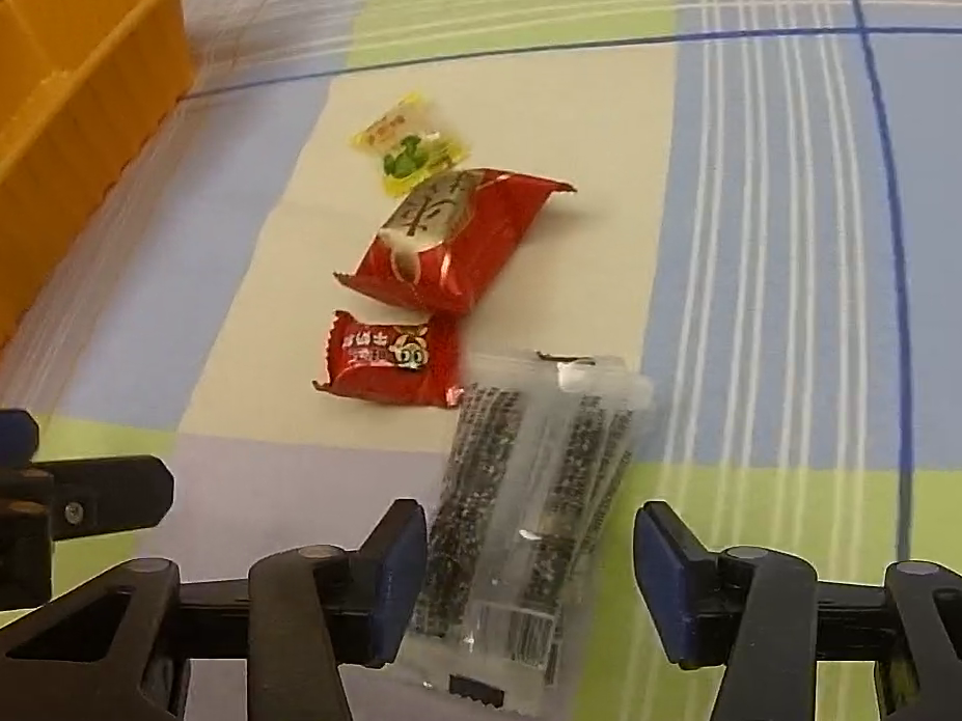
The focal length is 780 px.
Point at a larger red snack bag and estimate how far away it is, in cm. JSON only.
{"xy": [447, 240], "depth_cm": 21.2}
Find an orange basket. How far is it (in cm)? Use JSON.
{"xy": [73, 113], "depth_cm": 28.0}
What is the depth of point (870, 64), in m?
0.25
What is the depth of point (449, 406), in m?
0.22
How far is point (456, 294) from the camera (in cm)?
21.0
